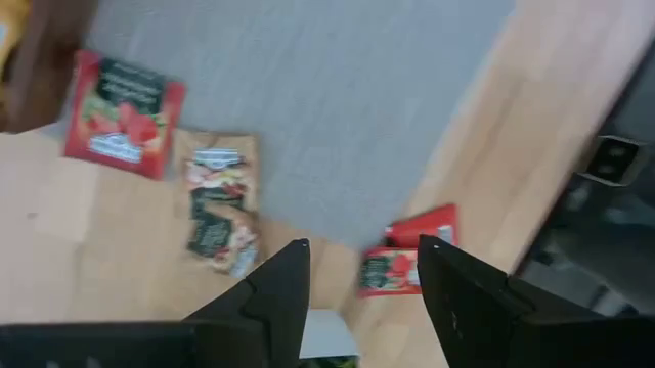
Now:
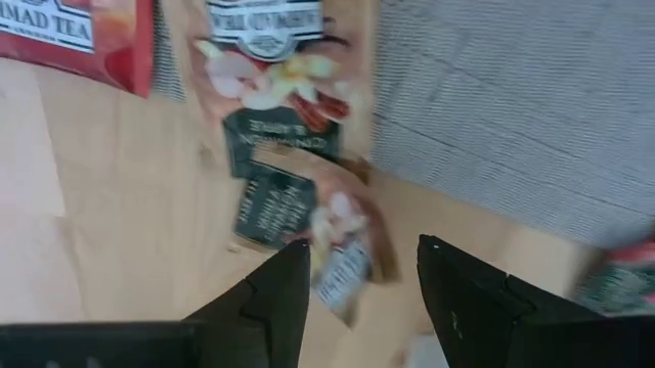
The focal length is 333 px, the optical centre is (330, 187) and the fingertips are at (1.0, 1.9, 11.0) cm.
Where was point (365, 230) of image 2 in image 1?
[255, 240]
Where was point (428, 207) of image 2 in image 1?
[282, 232]
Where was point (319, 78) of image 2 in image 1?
[236, 176]
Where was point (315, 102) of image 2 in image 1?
[234, 185]
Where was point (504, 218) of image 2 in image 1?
[322, 239]
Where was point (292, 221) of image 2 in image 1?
[219, 240]
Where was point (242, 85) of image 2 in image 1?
[202, 178]
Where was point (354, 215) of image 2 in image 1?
[251, 234]
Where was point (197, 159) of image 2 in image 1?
[173, 211]
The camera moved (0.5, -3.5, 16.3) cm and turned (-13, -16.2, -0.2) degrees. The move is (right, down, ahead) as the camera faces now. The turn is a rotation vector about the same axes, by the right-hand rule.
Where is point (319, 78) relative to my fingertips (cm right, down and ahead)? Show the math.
Match in image 1: (236, 176)
Lens distortion: small, but there's too little parallax to triangulate reliably
Estimated depth ≈ 10.4 cm
Right of the camera = (x - centre x) × depth / focal length = (319 - 330) × 10.4 / 333 = -0.3 cm
Down from the camera = (y - centre y) × depth / focal length = (78 - 187) × 10.4 / 333 = -3.4 cm
Offset = (right, down, depth) - fingertips = (-0.3, -3.4, 10.4) - (1.0, 1.9, 11.0) = (-1.3, -5.3, -0.6) cm
Is that point where the fingertips would close? no
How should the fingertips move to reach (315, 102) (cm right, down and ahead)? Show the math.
Match in image 1: (234, 185)
Lens distortion: small
With the camera's turn undone = (234, 185) rotated by (13, 16.2, 0.2) degrees = (330, 109)
Shift in x = 330 - 315 = 15 px
Pixels from centre = 330 - 330 = 0 px
Depth = (focal length × move right - pixels from centre × move ahead) / shift = (333 × 0.5 - 0 × 16.3) / 15 = (166.5 - 0) / 15 = 166.5 / 15 = 11.1 cm
Right of the camera = (x - centre x) × depth / focal length = (315 - 330) × 11.1 / 333 = -0.5 cm
Down from the camera = (y - centre y) × depth / focal length = (102 - 187) × 11.1 / 333 = -2.8 cm
Offset = (right, down, depth) - fingertips = (-0.5, -2.8, 11.1) - (1.0, 1.9, 11.0) = (-1.5, -4.7, 0.1) cm
Is that point where the fingertips would close? no
